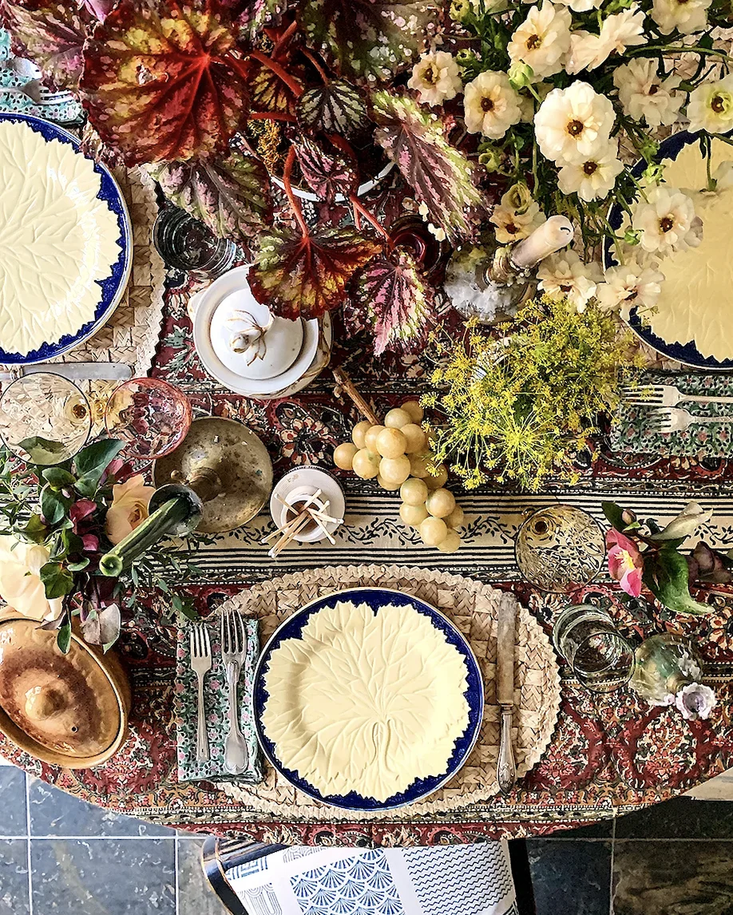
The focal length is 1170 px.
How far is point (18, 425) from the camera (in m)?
1.32
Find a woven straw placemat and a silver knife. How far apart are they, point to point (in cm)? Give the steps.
Woven straw placemat: at (482, 643), depth ~ 138.6 cm
Silver knife: at (505, 690), depth ~ 137.7 cm
Difference across the image ~ 6.0 cm
Depth difference = 138.6 - 137.7 = 0.9 cm
Total distance = sqrt(difference across the image**2 + depth difference**2) = sqrt(6.0**2 + 0.9**2) = 6.1 cm
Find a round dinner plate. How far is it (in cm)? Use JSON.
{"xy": [375, 604], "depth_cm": 138.3}
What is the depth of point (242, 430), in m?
1.37
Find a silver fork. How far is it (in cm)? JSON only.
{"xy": [232, 682], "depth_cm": 138.6}
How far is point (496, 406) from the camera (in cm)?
125.2
